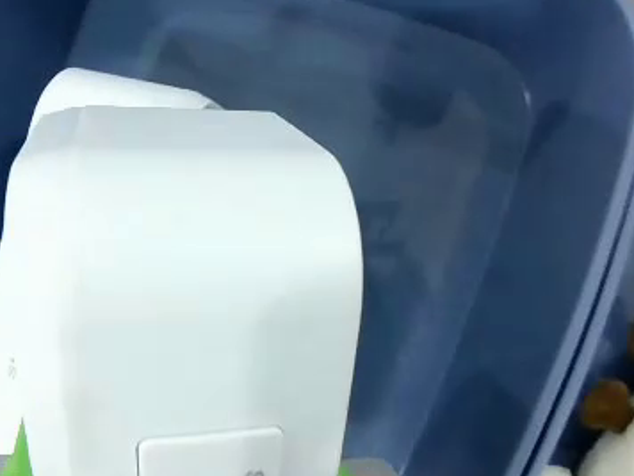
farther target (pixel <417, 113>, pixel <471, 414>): Pixel <417, 113>.
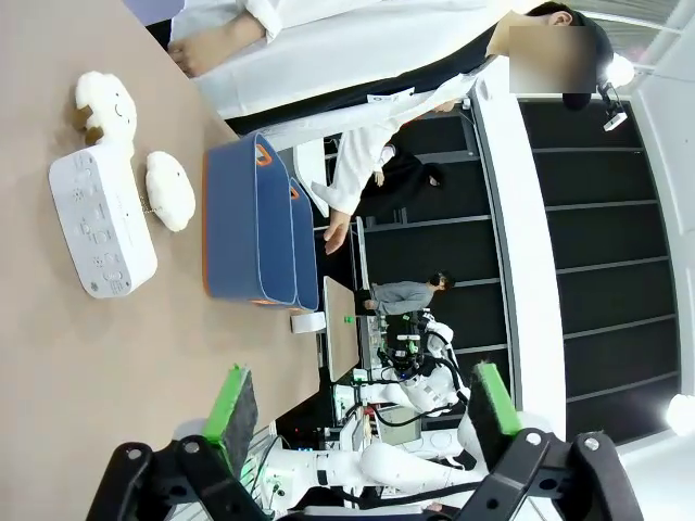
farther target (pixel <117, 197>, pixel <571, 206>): Pixel <571, 206>.
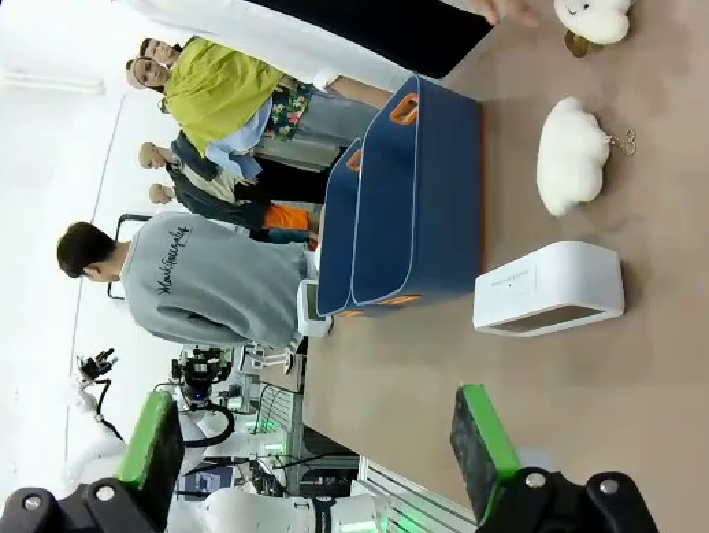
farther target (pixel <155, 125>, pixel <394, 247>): Pixel <155, 125>.
